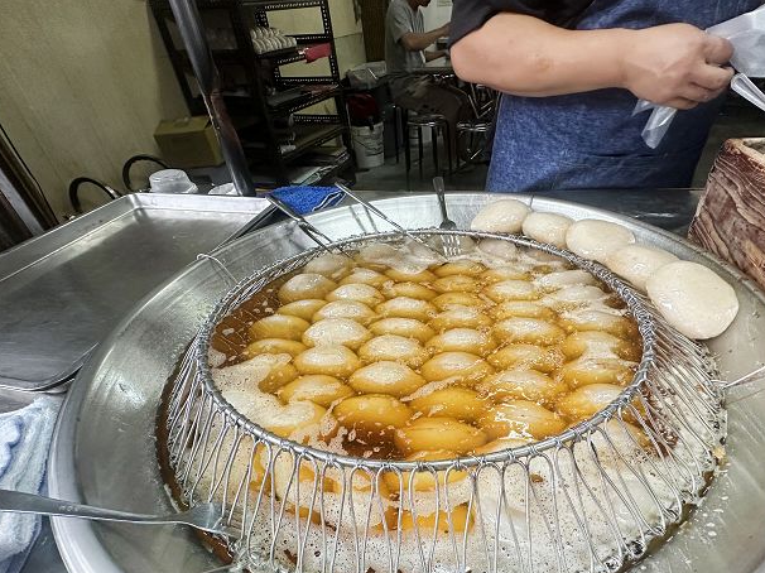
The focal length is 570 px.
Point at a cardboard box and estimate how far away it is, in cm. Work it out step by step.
Location: (188, 143)
Edge pixels: (153, 133), (221, 153)
Size in the image = √((221 - 153)² + (153 - 133)²) = 71 px
Actual size ≈ 33.7 cm
Depth = focal length × actual size / size in the image = 570 × 33.7 / 71 = 270.5 cm
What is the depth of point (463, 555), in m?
0.611
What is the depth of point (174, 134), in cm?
267.3
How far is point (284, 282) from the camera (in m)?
0.966
